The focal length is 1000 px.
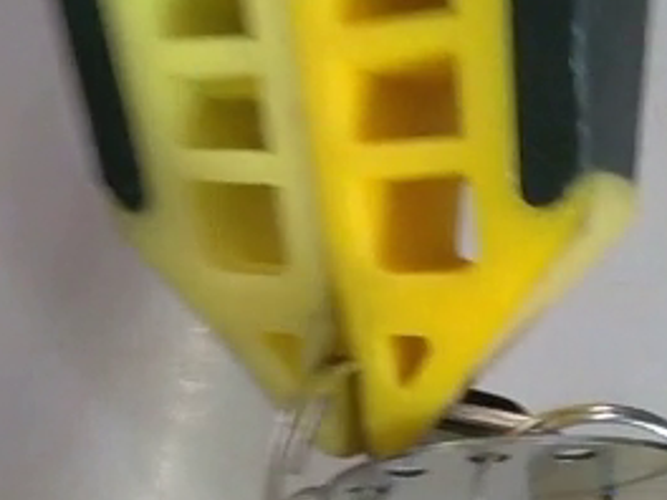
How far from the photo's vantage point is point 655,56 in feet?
0.962

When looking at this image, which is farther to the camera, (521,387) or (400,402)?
(521,387)

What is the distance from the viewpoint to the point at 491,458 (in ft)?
0.340

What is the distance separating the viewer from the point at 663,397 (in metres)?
0.246

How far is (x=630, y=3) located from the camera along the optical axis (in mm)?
95

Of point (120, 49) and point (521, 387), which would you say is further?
point (521, 387)

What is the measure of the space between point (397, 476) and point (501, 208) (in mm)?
33

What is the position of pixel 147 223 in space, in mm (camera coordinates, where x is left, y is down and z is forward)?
(20, -3, 104)

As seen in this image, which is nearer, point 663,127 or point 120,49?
point 120,49

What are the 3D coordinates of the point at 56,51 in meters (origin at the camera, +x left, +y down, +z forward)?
(0.105, -0.075, 0.374)

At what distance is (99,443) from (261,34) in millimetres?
219

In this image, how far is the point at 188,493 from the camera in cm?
27.0

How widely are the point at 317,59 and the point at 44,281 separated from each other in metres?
0.252

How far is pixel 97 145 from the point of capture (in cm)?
10.3

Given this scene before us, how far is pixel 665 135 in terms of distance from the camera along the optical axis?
0.280m

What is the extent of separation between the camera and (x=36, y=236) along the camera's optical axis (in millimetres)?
333

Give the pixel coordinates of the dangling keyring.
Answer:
(592, 486)
